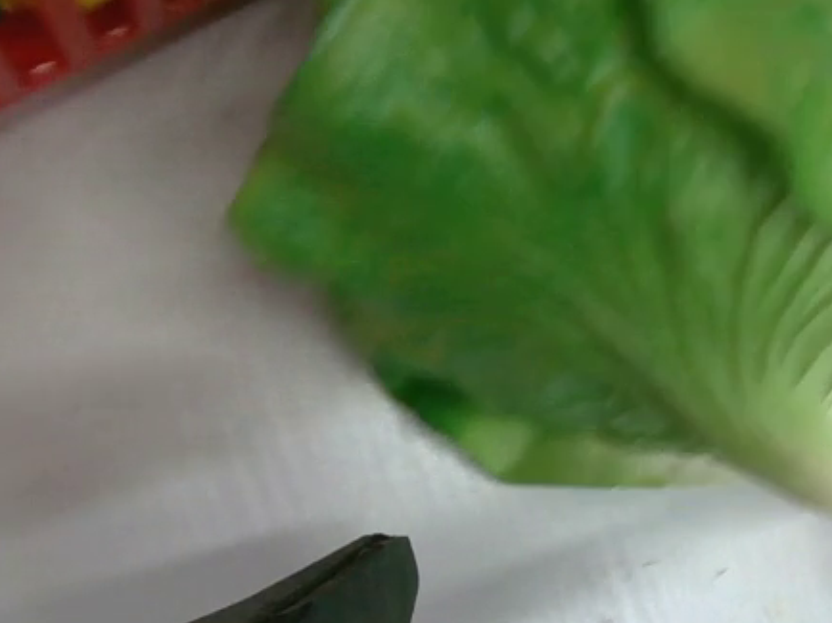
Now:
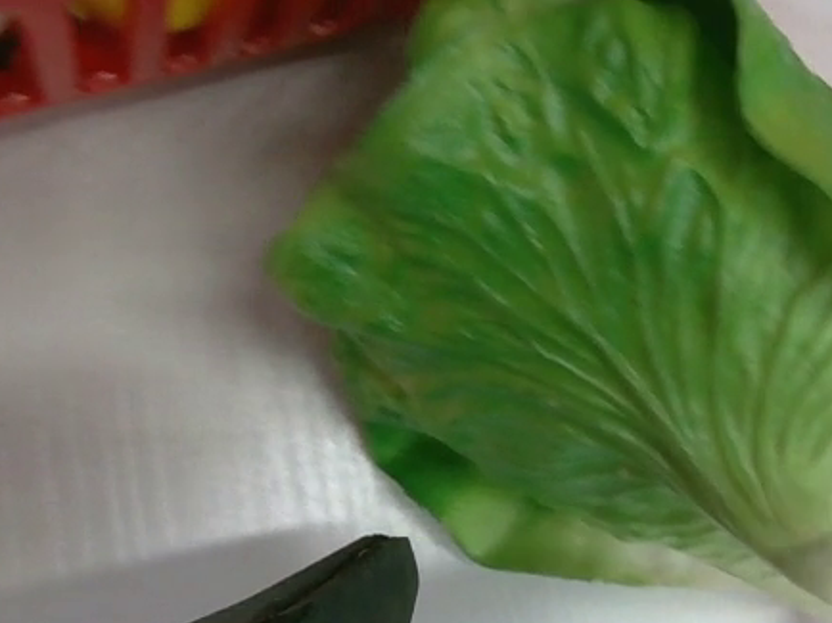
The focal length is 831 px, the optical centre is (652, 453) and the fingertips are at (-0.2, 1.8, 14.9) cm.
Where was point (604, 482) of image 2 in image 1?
[597, 408]
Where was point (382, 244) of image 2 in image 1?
[330, 204]
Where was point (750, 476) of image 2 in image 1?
[732, 400]
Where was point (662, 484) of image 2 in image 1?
[652, 406]
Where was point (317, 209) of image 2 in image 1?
[261, 176]
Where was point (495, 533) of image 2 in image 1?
[513, 451]
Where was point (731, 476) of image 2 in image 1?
[713, 401]
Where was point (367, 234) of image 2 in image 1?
[313, 196]
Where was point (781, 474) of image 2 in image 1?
[763, 395]
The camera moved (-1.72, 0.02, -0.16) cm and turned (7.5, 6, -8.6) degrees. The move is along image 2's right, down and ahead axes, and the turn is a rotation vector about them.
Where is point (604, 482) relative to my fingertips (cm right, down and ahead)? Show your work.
Same point in image 1: (597, 408)
Lens distortion: small
Without the rotation = (597, 408) rotated by (-7.5, -6, 8.6) degrees = (508, 502)
Disparity in x = 508 − 604 = -96 px
Pixels from centre = 508 − 652 = -144 px
Depth = (focal length × move right − pixels from centre × move ahead) / disparity = (831 × (-1.72) − (-144) × (-0.16)) / (-96) = (-1429.32 − 23.04) / (-96) = -1452.36 / (-96) = 15.1 cm
Right of the camera = (x − centre x) × depth / focal length = (604 − 652) × 15.1 / 831 = -0.9 cm
Down from the camera = (y − centre y) × depth / focal length = (482 − 453) × 15.1 / 831 = 0.5 cm
Offset = (right, down, depth) − fingertips = (-0.9, 0.5, 15.1) − (-0.2, 1.8, 14.9) = (-0.7, -1.3, 0.2) cm
Between the fingers? maybe
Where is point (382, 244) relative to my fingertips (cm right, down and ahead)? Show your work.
Same point in image 1: (330, 204)
Lens distortion: small
Without the rotation = (330, 204) rotated by (-7.5, -6, 8.6) degrees = (273, 258)
Disparity in x = 273 − 382 = -109 px
Pixels from centre = 273 − 652 = -379 px
Depth = (focal length × move right − pixels from centre × move ahead) / disparity = (831 × (-1.72) − (-379) × (-0.16)) / (-109) = (-1429.32 − 60.64) / (-109) = -1489.96 / (-109) = 13.7 cm
Right of the camera = (x − centre x) × depth / focal length = (382 − 652) × 13.7 / 831 = -4.5 cm
Down from the camera = (y − centre y) × depth / focal length = (244 − 453) × 13.7 / 831 = -3.4 cm
Offset = (right, down, depth) − fingertips = (-4.5, -3.4, 13.7) − (-0.2, 1.8, 14.9) = (-4.3, -5.2, -1.2) cm
Between the fingers? no
